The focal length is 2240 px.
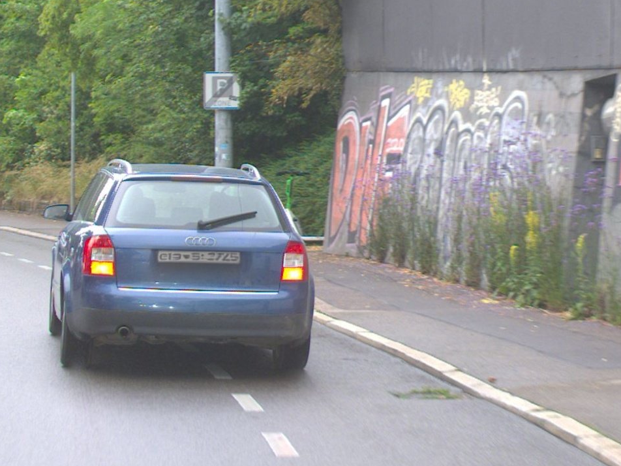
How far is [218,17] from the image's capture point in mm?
39240

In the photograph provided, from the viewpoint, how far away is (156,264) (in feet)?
47.1

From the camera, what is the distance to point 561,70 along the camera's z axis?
22108 millimetres

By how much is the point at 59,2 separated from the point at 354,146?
2051cm

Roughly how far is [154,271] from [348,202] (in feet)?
54.4

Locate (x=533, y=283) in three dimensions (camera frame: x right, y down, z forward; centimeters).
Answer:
(213, 48, 2133)

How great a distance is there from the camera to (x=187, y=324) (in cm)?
1431

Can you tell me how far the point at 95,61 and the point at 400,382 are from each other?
3432cm

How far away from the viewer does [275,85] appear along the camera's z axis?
36.0 meters

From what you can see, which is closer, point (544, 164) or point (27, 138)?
point (544, 164)

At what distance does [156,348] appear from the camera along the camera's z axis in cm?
1459

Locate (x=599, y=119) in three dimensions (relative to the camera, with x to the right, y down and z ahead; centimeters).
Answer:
(268, -105, 2067)

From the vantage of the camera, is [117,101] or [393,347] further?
[117,101]

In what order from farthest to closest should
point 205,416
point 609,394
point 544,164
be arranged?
point 544,164
point 609,394
point 205,416

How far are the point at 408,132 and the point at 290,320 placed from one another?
1416cm

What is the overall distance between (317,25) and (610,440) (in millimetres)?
25960

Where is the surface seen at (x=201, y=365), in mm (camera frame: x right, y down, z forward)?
(-700, 843, 14429)

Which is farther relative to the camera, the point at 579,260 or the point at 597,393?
the point at 579,260

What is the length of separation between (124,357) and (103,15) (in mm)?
30054

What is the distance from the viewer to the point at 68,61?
5147 cm

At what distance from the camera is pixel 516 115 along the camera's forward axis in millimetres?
23719

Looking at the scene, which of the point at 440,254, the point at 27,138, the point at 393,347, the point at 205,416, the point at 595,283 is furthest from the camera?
the point at 27,138

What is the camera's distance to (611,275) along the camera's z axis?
63.9ft
